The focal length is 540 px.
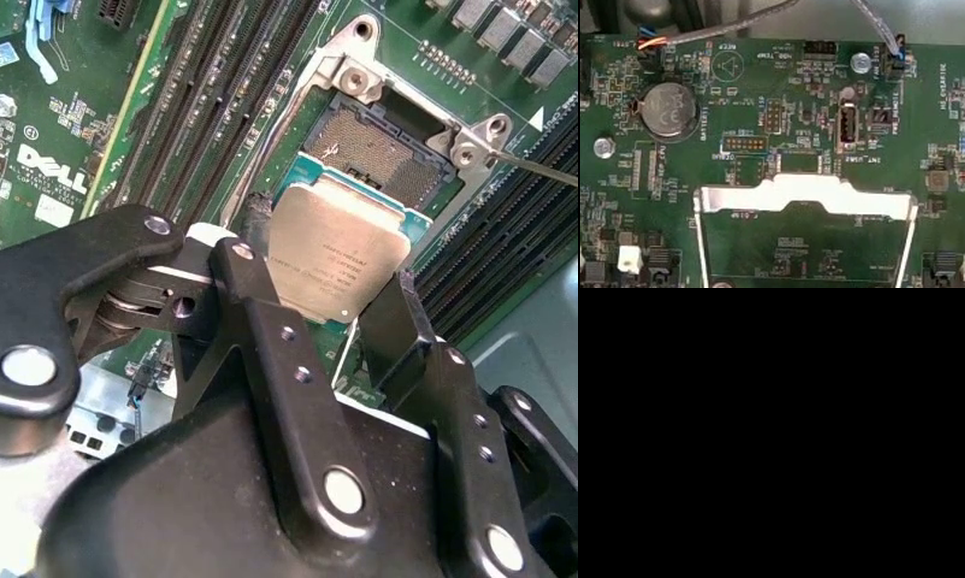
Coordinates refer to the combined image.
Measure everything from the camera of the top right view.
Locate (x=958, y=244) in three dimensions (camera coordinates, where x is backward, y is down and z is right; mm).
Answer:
(-190, 36, 67)

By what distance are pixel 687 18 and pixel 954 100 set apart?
10.9 cm

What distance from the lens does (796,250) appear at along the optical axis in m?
0.192

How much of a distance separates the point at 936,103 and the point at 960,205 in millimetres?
39

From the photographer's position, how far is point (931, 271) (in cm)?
19.0

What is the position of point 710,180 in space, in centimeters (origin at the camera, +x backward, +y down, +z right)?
(-19.9, 1.4, -2.3)

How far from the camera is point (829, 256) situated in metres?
0.191

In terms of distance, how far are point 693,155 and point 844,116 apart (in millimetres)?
57

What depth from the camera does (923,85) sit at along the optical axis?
20.3 centimetres

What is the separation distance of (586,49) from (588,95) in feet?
0.058

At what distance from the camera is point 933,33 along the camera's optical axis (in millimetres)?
221

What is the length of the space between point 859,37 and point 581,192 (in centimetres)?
12.4

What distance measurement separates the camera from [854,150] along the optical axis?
0.650 feet

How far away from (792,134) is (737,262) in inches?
2.01

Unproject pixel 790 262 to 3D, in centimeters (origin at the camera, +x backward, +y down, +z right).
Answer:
(-19.2, 4.3, 0.7)

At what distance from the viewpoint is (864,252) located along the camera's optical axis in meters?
0.191

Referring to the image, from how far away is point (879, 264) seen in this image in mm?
190

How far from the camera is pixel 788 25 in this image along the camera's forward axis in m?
0.224
